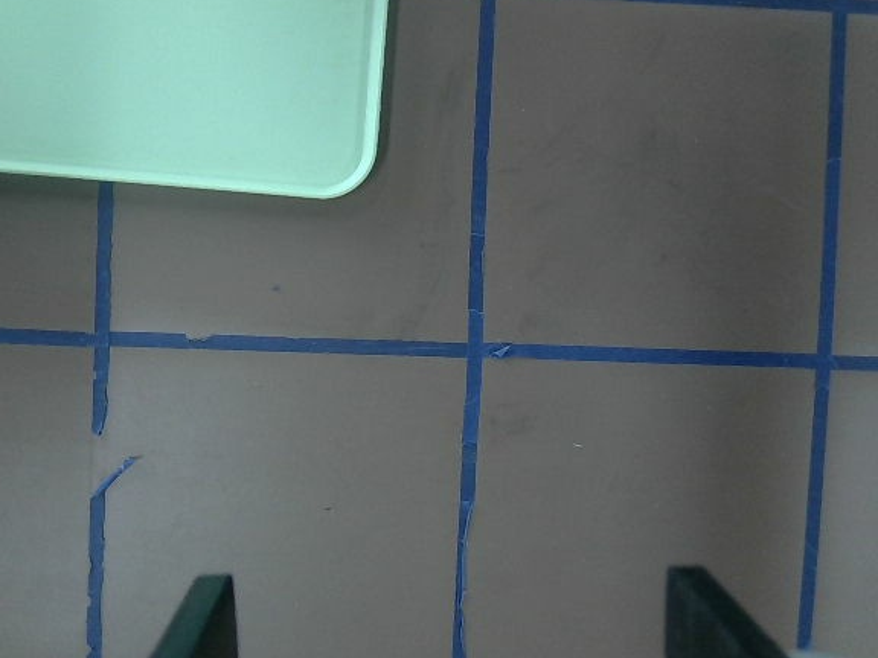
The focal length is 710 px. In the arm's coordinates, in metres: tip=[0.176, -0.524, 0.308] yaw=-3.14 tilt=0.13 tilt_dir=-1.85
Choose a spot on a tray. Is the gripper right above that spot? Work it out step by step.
Tray: pixel (133, 72)
Where the gripper would land: (399, 432)
Offset right in the picture ~ -0.167 m
Offset up in the picture ~ 0.235 m
Picture right, in the arm's axes = (cos(yaw), sin(yaw)) = (cos(-3.14), sin(-3.14)) = (-1.000, -0.002)
Picture up, in the arm's axes = (-sin(yaw), cos(yaw)) = (0.002, -1.000)
Move = offset right * picture right + offset up * picture up = -0.167 * (-1.000, -0.002) + 0.235 * (0.002, -1.000) = (0.167, -0.235) m
Target = tip + move = (0.176, -0.524) + (0.167, -0.235) = (0.343, -0.759) m
Distance to move = sqrt(0.167**2 + (-0.235)**2) = 0.288 m
Lined up (within 0.02 m)? 0.288 >= 0.02, so no
